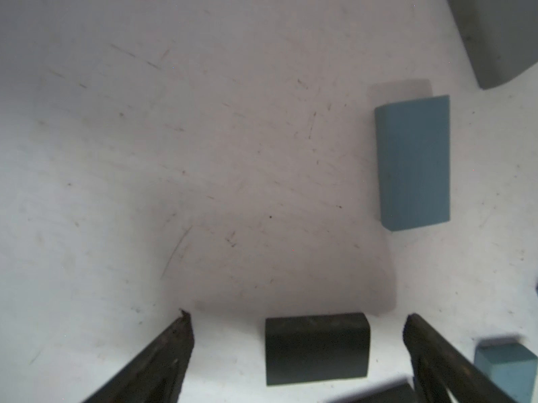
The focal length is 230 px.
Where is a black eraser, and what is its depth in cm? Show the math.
Position in the image: (318, 349)
Edge pixels: (265, 352), (369, 345)
Size in pixels = sqrt((369 - 265)^2 + (352 - 345)^2) = 104 px
True size: about 4.4 cm
Depth = focal length * true size / size in pixels = 230 * 4.4 / 104 = 9.7 cm
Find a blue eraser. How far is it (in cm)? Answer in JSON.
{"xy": [411, 163], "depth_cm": 8.3}
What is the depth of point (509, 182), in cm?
9.8
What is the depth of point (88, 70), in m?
0.076
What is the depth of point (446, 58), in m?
0.085
